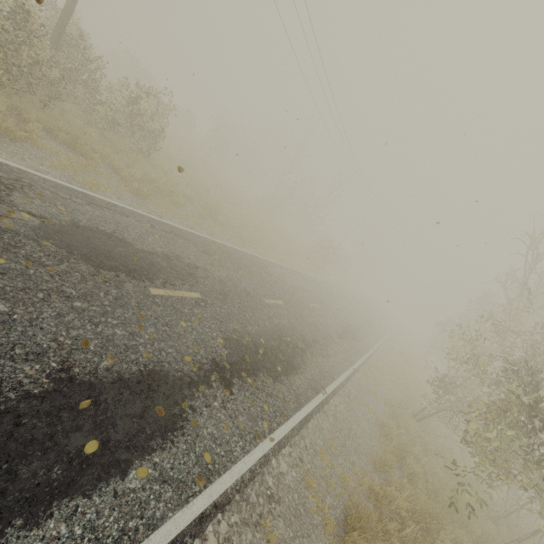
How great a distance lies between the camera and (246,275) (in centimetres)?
1068

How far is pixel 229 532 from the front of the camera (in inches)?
139

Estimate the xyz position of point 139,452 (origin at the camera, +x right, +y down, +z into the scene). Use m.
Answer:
(-1.61, 2.20, 3.31)

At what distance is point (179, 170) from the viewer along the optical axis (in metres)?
2.64

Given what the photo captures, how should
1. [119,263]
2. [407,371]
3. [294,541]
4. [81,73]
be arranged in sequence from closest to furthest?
[294,541], [119,263], [81,73], [407,371]

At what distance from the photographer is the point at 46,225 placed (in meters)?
4.95

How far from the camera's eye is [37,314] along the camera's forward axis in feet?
11.8

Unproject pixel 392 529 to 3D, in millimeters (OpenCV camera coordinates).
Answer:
(2612, 5602, 5906)

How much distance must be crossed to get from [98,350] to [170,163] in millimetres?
15859

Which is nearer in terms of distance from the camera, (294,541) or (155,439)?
(155,439)

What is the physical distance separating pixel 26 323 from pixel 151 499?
260 cm

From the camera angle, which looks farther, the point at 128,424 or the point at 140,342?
the point at 140,342

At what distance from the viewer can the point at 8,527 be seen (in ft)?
7.23

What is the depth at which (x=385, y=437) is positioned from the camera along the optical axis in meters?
9.34

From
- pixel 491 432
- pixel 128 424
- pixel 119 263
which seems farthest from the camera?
pixel 491 432

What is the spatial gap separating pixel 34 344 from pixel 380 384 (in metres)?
14.1

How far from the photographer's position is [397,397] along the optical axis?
46.4 ft

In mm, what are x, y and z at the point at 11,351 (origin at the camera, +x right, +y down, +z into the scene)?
(-2950, 900, 3080)

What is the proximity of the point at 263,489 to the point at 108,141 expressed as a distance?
1331 centimetres

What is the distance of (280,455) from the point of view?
5.18 m

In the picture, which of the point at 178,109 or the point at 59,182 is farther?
the point at 178,109

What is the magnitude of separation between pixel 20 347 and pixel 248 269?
8.65m
